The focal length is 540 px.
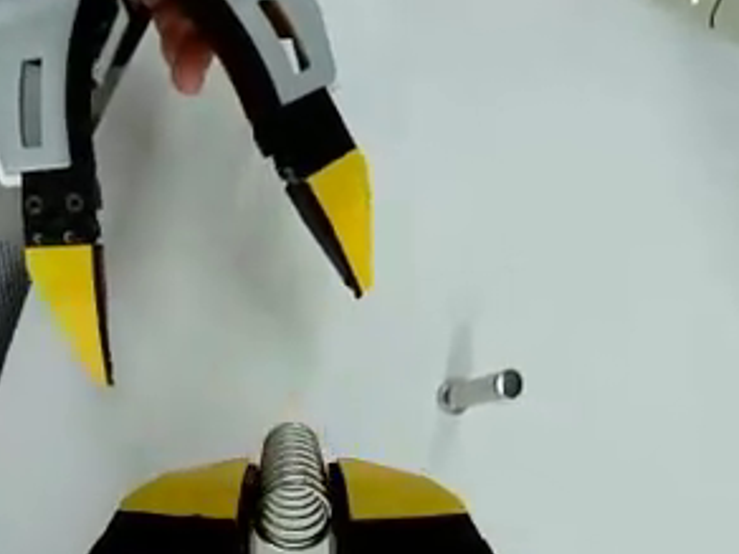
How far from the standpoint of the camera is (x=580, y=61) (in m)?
0.340

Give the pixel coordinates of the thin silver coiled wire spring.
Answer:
(294, 481)

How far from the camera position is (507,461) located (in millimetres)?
242

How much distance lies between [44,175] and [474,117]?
24.0cm

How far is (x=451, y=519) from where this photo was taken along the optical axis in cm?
8.5

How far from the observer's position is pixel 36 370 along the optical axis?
0.207 metres

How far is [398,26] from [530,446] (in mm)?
255

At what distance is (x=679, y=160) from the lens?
333 mm

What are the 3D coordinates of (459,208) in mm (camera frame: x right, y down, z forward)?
(48, -35, 278)

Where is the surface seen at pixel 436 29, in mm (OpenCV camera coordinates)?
(48, -157, 319)

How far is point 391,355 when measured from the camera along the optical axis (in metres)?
0.246

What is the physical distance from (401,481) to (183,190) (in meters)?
0.195

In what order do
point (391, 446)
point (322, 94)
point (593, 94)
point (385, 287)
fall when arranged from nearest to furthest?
1. point (322, 94)
2. point (391, 446)
3. point (385, 287)
4. point (593, 94)

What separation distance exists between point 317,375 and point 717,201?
311 mm

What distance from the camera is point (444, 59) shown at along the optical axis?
0.311 metres

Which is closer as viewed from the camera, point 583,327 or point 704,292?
point 583,327

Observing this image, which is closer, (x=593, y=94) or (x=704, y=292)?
(x=704, y=292)

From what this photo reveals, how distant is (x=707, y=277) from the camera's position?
30.6cm
